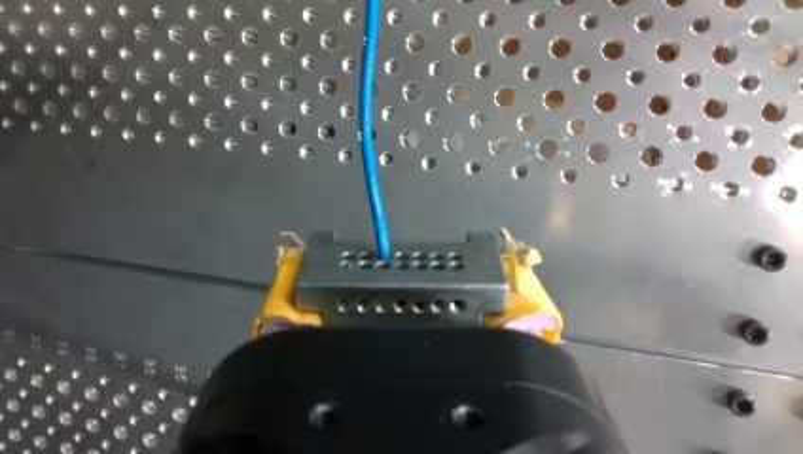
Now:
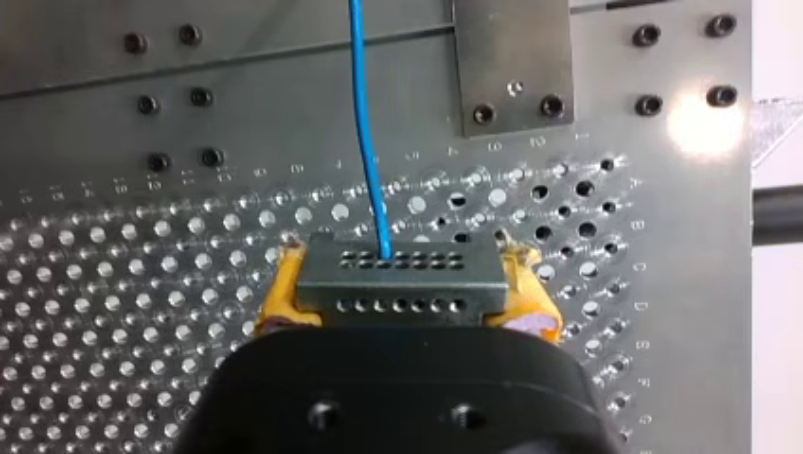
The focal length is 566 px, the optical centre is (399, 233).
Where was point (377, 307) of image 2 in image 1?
moved
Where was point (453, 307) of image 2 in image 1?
moved
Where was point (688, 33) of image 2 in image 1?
out of view
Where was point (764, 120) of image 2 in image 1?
out of view
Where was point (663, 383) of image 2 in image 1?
out of view
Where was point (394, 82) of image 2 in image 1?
out of view
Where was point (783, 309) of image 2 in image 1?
out of view
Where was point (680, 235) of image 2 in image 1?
out of view
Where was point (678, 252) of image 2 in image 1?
out of view
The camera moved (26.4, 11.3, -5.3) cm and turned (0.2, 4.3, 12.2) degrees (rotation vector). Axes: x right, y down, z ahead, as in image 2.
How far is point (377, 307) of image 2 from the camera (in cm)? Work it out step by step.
In image 1: it moved, so can't triangulate
Estimated depth ≈ 11.8 cm
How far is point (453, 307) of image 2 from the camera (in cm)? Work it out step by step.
In image 1: it moved, so can't triangulate
Estimated depth ≈ 11.8 cm
